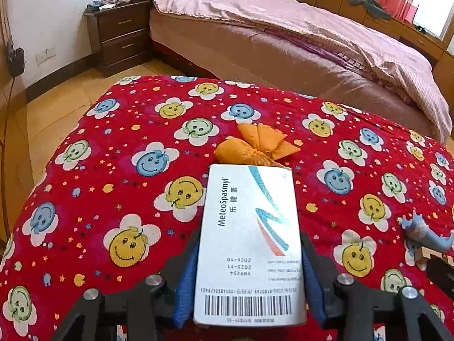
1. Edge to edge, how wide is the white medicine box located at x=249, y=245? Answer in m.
roughly 0.048 metres
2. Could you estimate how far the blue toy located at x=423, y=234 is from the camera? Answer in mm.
roughly 152 millimetres
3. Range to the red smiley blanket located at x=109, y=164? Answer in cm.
roughly 16.3 centimetres
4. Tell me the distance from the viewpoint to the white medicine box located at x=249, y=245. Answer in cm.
roughly 10.2 centimetres
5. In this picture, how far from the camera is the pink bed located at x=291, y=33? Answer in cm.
roughly 80.0 centimetres
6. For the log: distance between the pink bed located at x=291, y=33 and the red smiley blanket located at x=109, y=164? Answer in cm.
roughly 92.7 centimetres
